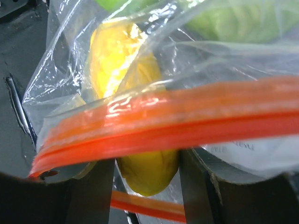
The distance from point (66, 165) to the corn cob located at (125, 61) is 7.3 cm.
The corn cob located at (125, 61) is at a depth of 12.9 cm.
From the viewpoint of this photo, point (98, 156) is 8.4 cm away.
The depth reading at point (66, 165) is 8.5 cm.
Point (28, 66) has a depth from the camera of 19.9 cm.
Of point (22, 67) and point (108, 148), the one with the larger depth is point (22, 67).
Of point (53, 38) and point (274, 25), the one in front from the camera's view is point (274, 25).
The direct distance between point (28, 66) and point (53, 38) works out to 3.7 cm.
